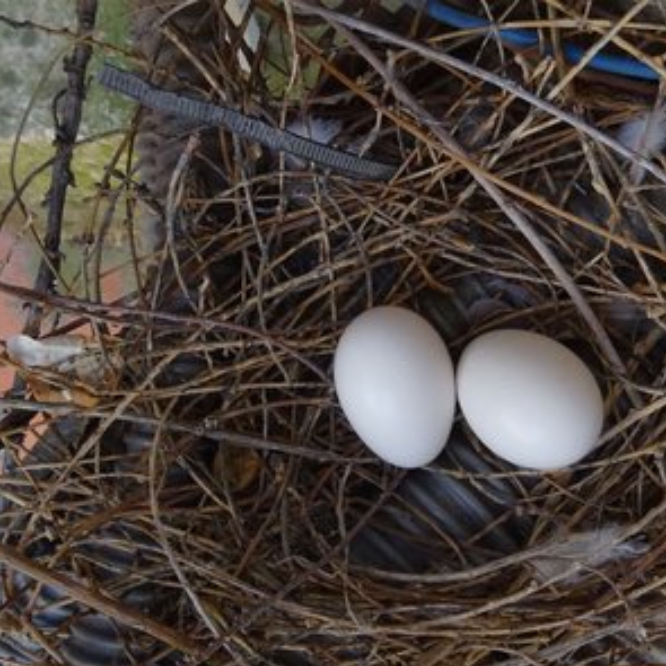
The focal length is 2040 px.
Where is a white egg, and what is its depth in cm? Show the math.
Pixel: (396, 384)
Endpoints: (375, 308), (418, 466)
Apparent span = sqrt((418 - 375)**2 + (466 - 308)**2) = 164 px
Physical span ~ 3.8 cm
Distance from the camera = focal length * physical span / apparent span = 2040 * 3.8 / 164 = 47.3 cm
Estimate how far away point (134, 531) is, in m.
0.488
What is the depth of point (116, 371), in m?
0.483
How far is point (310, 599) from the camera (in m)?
0.481
